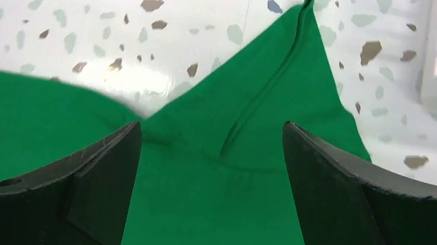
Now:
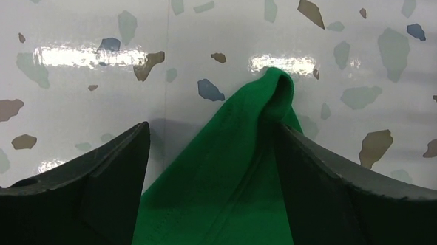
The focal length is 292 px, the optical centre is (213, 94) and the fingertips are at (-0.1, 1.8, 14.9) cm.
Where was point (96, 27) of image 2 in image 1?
out of view
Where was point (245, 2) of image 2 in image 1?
out of view
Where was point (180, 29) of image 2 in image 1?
out of view
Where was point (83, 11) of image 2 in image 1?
out of view
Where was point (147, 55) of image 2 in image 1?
out of view
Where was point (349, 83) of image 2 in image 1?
[356, 11]
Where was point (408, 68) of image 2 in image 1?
[392, 6]
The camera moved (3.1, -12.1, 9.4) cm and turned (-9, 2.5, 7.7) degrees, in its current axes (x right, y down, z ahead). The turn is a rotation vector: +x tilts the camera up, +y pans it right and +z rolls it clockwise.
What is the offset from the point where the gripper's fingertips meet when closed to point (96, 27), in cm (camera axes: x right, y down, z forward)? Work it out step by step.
Match in image 1: out of view, so can't triangulate
Estimated depth: about 14.9 cm
Right of the camera = (x - centre x) * depth / focal length = (96 - 213) * 14.9 / 292 = -6.0 cm
Down from the camera = (y - centre y) * depth / focal length = (27 - 94) * 14.9 / 292 = -3.4 cm
From the fingertips = (right, down, depth) - fingertips = (-6.0, -3.4, 14.9) - (-0.1, 1.8, 14.9) = (-5.9, -5.2, 0.0) cm
Between the fingers? no
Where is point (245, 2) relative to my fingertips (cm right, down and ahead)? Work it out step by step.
Match in image 1: out of view, so can't triangulate
Estimated depth: about 14.6 cm
Right of the camera = (x - centre x) * depth / focal length = (245 - 213) * 14.6 / 292 = 1.6 cm
Down from the camera = (y - centre y) * depth / focal length = (2 - 94) * 14.6 / 292 = -4.6 cm
From the fingertips = (right, down, depth) - fingertips = (1.6, -4.6, 14.6) - (-0.1, 1.8, 14.9) = (1.7, -6.4, -0.3) cm
Between the fingers? no
